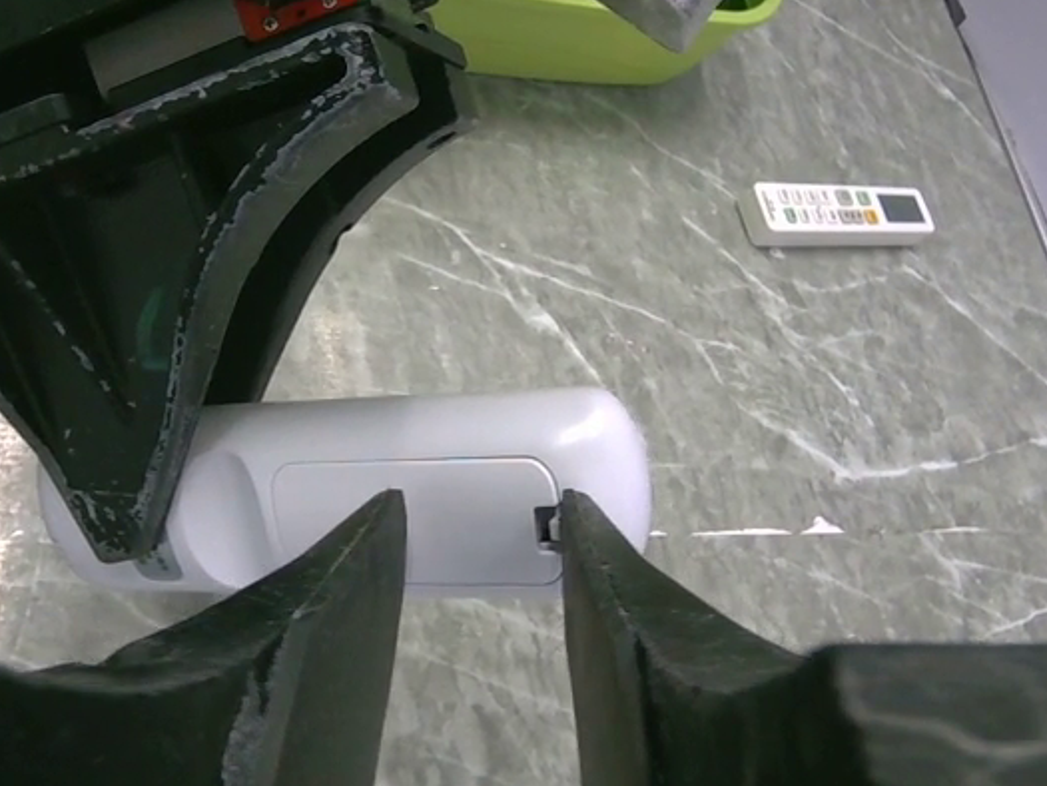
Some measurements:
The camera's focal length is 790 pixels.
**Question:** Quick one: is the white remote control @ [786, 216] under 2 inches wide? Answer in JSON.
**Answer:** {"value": true}

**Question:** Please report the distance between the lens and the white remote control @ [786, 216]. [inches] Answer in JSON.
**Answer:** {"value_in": 19.0}

